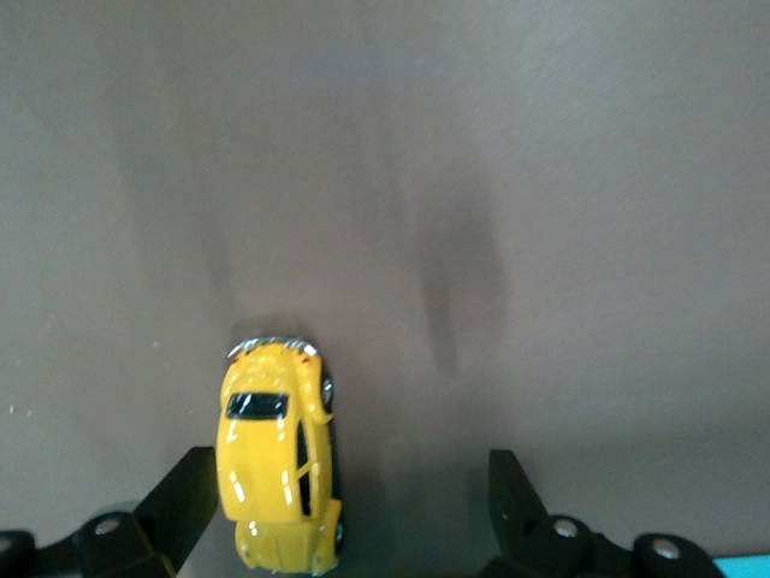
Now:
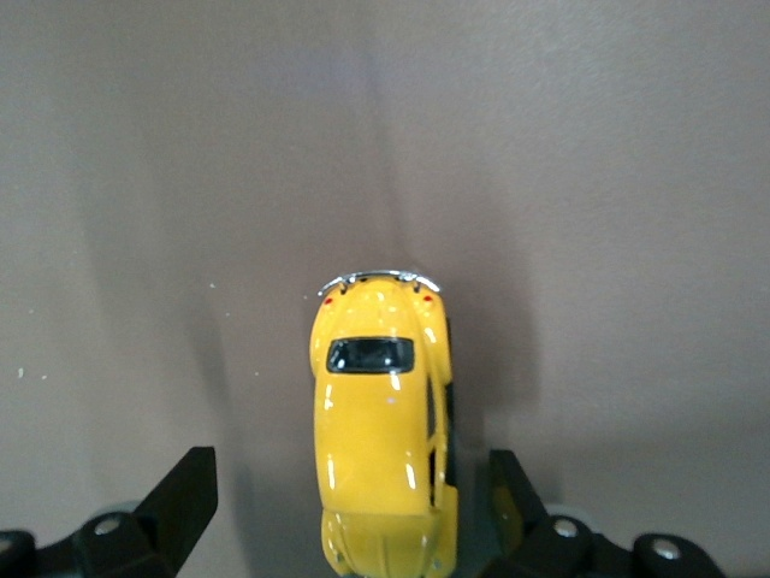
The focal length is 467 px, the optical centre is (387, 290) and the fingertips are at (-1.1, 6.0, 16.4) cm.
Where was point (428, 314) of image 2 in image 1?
[306, 372]
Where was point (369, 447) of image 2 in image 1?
[256, 474]
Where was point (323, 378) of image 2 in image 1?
[224, 422]
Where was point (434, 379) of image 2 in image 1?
[306, 421]
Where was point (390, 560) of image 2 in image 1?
[282, 557]
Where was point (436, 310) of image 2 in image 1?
[312, 369]
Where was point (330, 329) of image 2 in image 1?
[232, 384]
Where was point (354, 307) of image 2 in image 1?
[251, 367]
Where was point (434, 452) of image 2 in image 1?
[307, 476]
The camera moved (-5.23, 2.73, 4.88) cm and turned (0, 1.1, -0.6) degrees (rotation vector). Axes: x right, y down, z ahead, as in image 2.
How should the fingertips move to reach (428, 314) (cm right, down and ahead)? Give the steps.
Same point in image 1: (306, 372)
Lens distortion: small
With the camera's turn undone = (306, 372) rotated by (0, -1.1, 0.6) degrees = (296, 371)
Disparity in x = 296 - 428 = -132 px
Pixels from centre = 296 - 387 = -91 px
Depth = (focal length * move right - pixels from centre * move ahead) / disparity = (467 * (-5.23) - (-91) * 4.88) / (-132) = (-2442.41 - (-444.08)) / (-132) = -1998.33 / (-132) = 15.1 cm
Right of the camera = (x - centre x) * depth / focal length = (428 - 387) * 15.1 / 467 = 1.3 cm
Down from the camera = (y - centre y) * depth / focal length = (314 - 290) * 15.1 / 467 = 0.8 cm
From the fingertips = (right, down, depth) - fingertips = (1.3, 0.8, 15.1) - (-1.1, 6.0, 16.4) = (2.4, -5.2, -1.3) cm
Between the fingers? no
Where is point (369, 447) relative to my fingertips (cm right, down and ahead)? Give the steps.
Same point in image 1: (256, 474)
Lens distortion: small
With the camera's turn undone = (256, 474) rotated by (0, -1.1, 0.6) degrees = (244, 474)
Disparity in x = 244 - 369 = -125 px
Pixels from centre = 244 - 387 = -143 px
Depth = (focal length * move right - pixels from centre * move ahead) / disparity = (467 * (-5.23) - (-143) * 4.88) / (-125) = (-2442.41 - (-697.84)) / (-125) = -1744.57 / (-125) = 14.0 cm
Right of the camera = (x - centre x) * depth / focal length = (369 - 387) * 14.0 / 467 = -0.5 cm
Down from the camera = (y - centre y) * depth / focal length = (447 - 290) * 14.0 / 467 = 4.7 cm
From the fingertips = (right, down, depth) - fingertips = (-0.5, 4.7, 14.0) - (-1.1, 6.0, 16.4) = (0.6, -1.3, -2.4) cm
Between the fingers? maybe
